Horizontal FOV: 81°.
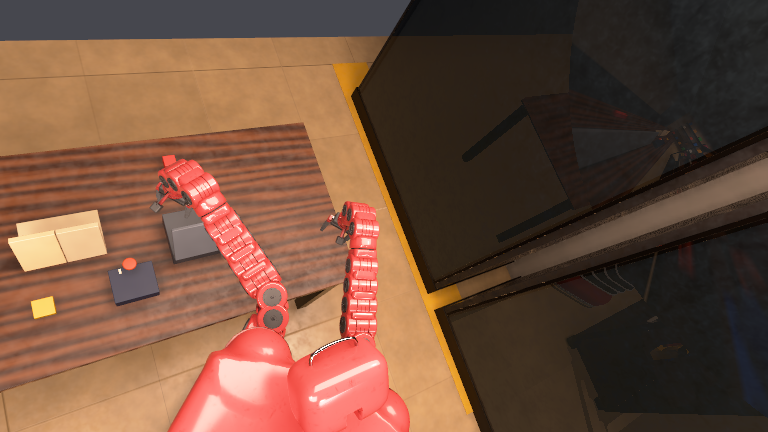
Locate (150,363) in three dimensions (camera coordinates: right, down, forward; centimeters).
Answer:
(-117.2, 74.1, 224.5)

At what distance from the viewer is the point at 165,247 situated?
1.715 meters

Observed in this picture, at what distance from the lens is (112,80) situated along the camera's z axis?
2670 mm

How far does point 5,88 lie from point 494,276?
3.217 m

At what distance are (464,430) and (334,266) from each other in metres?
1.573

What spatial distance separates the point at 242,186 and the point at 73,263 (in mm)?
667

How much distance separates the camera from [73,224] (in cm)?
160.2

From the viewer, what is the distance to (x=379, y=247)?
3014 millimetres

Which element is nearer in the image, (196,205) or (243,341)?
(243,341)

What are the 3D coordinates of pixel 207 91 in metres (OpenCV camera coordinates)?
(-1.144, -0.807, 2.899)

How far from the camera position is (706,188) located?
2138mm

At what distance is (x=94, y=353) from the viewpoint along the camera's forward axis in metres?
1.507

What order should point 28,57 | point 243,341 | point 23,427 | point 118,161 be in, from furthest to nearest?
point 28,57 > point 23,427 > point 118,161 > point 243,341

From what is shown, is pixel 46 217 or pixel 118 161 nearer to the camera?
pixel 46 217

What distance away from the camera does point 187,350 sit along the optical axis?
2332mm

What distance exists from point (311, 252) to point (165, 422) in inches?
45.59

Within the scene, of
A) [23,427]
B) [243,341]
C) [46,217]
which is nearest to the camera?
[243,341]

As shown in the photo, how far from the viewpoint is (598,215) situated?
1830mm

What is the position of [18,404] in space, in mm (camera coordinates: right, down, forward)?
(-1624, 838, 1987)

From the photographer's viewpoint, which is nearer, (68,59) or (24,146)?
(24,146)

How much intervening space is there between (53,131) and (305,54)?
1684mm

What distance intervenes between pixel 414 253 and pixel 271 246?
1.368m

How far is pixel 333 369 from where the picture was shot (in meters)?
0.834
